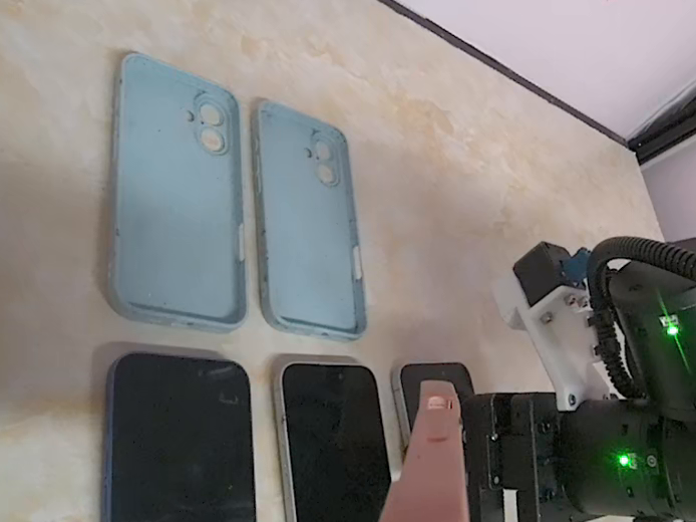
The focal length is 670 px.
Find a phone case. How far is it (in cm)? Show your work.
Position in the image: (176, 276)
Edge pixels: (114, 190), (242, 194)
Apparent size = √((242 - 114)² + (194 - 190)²) = 128 px
Physical size ≈ 7.4 cm
Depth = focal length × physical size / apparent size = 670 × 7.4 / 128 = 38.7 cm
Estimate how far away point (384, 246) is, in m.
0.486
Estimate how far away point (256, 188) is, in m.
0.420
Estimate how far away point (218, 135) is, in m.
0.412
